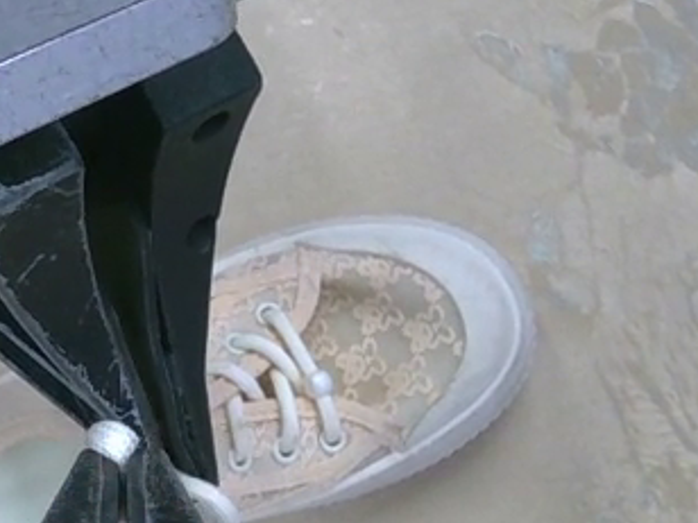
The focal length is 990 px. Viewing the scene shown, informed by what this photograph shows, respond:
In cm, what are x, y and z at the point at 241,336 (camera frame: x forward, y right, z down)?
(31.7, -3.5, 2.4)

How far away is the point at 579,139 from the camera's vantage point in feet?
1.38

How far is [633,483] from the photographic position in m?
0.39

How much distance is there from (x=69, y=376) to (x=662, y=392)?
0.26m

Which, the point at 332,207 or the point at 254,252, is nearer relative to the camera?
the point at 254,252

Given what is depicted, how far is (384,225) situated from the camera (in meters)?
0.35

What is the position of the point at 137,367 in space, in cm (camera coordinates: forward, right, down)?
(21.1, -4.6, 2.3)

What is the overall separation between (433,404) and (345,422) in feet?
0.10

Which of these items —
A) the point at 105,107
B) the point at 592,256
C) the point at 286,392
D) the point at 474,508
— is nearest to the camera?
the point at 105,107

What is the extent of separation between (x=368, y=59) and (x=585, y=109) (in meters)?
0.09

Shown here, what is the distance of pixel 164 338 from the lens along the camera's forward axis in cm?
20.7

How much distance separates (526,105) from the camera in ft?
1.38

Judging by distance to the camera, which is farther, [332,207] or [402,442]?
[332,207]

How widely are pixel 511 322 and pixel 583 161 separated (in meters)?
0.10

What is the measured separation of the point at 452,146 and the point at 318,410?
13.9 centimetres

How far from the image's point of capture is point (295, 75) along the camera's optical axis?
40.7 cm

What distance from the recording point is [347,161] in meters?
0.40

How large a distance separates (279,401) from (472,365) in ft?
0.21

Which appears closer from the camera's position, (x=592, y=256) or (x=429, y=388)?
(x=429, y=388)

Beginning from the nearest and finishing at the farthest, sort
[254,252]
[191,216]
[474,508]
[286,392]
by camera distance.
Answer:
[191,216], [286,392], [254,252], [474,508]

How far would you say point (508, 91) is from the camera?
421mm

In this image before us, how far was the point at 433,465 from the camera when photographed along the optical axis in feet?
1.15

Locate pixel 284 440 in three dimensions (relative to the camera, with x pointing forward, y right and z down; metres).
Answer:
(0.310, -0.021, 0.056)
